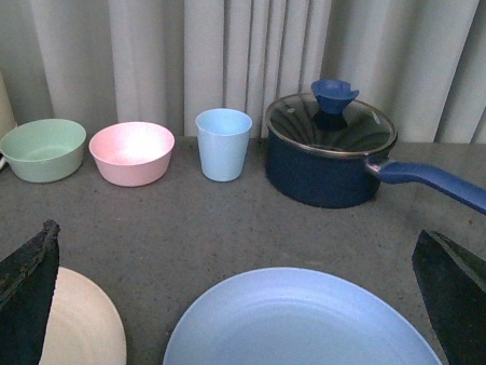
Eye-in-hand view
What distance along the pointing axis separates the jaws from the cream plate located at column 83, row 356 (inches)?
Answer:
5.6 in more.
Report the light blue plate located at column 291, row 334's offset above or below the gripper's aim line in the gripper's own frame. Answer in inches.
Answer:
Move the gripper 10.6 in down.
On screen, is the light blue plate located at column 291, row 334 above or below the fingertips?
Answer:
The light blue plate located at column 291, row 334 appears below the fingertips in the picture.
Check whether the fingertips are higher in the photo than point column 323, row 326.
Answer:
Yep.
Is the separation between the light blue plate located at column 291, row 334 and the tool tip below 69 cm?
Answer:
Yep
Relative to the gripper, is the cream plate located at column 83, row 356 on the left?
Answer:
Yep
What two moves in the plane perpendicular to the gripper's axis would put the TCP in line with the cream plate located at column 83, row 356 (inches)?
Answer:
You'd move 4.1 in left and 10.2 in down.
